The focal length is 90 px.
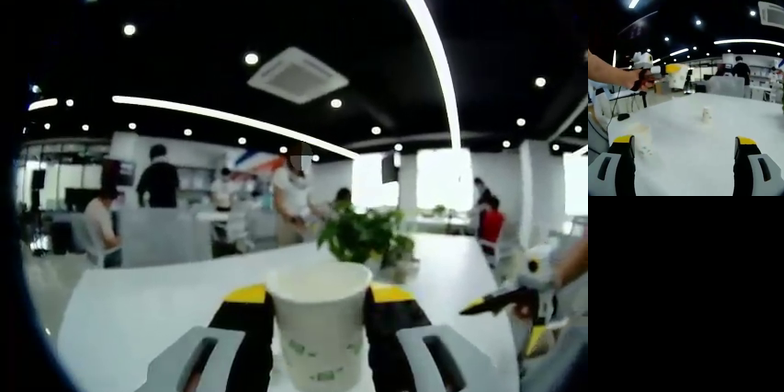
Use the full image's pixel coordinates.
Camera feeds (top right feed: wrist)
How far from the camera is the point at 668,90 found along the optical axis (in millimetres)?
5672

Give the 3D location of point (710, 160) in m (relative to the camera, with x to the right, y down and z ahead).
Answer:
(0.075, 0.185, 0.202)

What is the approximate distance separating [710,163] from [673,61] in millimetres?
6349

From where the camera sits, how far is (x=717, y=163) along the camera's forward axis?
185mm

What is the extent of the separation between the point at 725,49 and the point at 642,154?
552.8 cm

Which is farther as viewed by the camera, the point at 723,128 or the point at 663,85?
the point at 663,85

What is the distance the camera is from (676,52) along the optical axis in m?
4.369

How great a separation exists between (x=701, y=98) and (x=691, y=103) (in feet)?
0.658

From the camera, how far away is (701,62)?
18.915 ft

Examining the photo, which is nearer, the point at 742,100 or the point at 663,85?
the point at 742,100

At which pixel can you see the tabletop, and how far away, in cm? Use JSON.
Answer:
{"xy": [712, 143], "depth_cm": 27.9}

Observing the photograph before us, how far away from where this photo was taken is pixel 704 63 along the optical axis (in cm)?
566.9

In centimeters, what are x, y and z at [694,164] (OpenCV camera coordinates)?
(2.5, 18.9, 19.2)

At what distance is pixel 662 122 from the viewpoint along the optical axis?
45.3 cm

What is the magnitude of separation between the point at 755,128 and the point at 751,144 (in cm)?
38.6

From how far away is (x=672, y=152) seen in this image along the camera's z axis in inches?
9.57

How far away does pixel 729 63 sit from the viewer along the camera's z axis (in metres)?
4.359

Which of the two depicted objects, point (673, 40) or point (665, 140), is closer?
point (665, 140)
